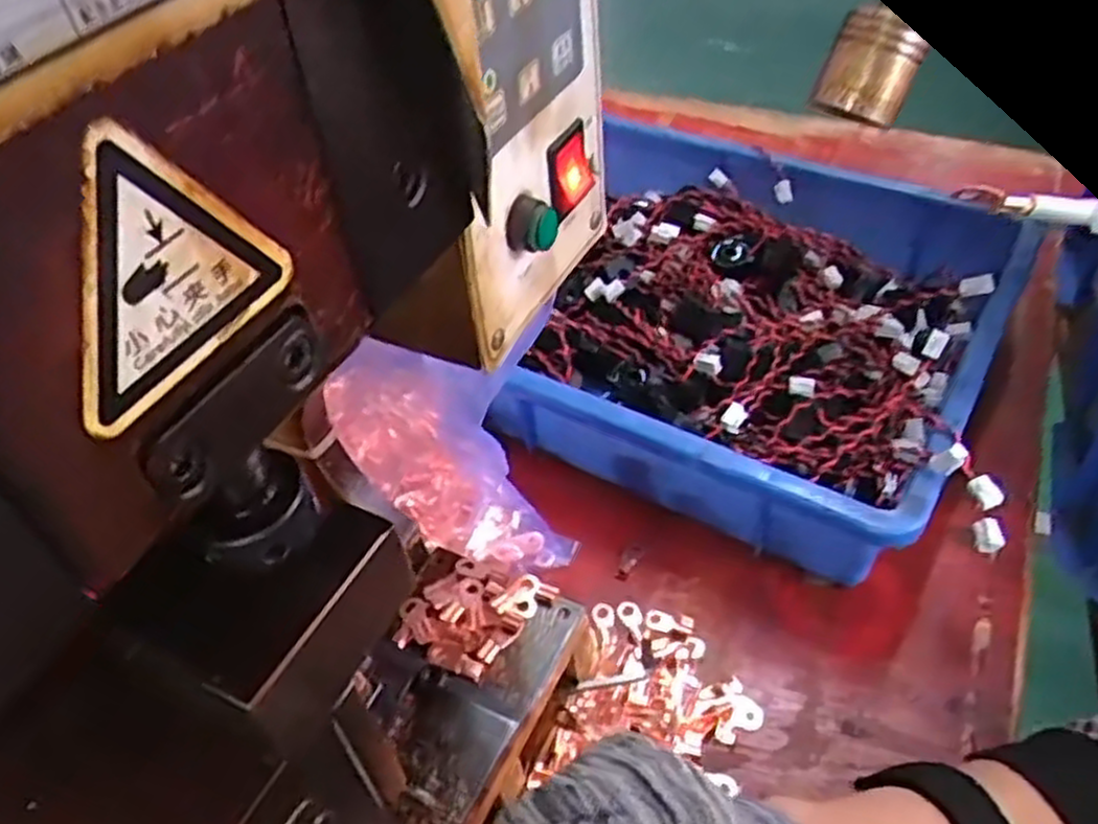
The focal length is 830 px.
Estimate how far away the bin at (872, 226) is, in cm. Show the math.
Opposite edges: (604, 127), (1020, 296)
True span ≈ 27.9 cm
Span in pixels = sqrt((1020 - 604)^2 + (296 - 127)^2) = 449 px
Distance = focal length * true span / span in pixels = 830 * 27.9 / 449 = 51.6 cm
